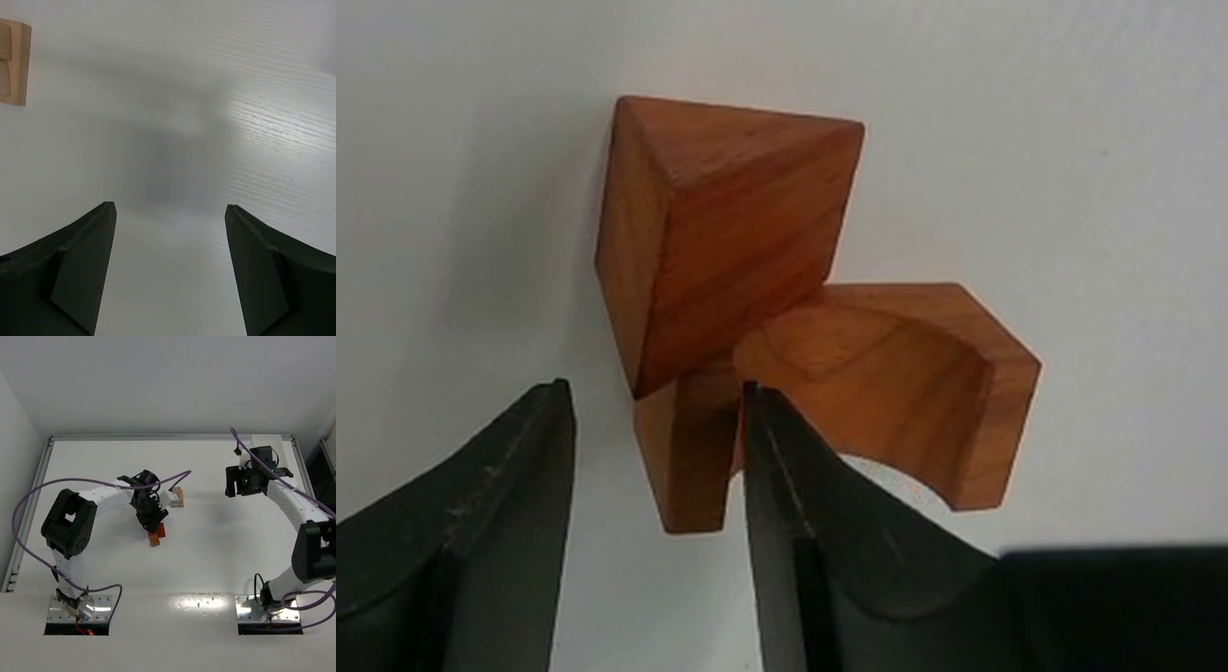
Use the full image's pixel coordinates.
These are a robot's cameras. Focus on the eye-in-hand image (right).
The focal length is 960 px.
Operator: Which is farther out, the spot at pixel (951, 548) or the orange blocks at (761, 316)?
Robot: the orange blocks at (761, 316)
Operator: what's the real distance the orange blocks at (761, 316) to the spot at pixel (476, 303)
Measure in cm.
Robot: approximately 4.7 centimeters
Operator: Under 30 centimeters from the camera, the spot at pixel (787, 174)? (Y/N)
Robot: Y
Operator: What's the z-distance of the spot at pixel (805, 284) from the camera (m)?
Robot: approximately 0.160 meters
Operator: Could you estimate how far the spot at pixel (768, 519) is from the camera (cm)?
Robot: approximately 10.2 centimeters
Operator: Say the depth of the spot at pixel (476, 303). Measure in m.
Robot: approximately 0.152 meters
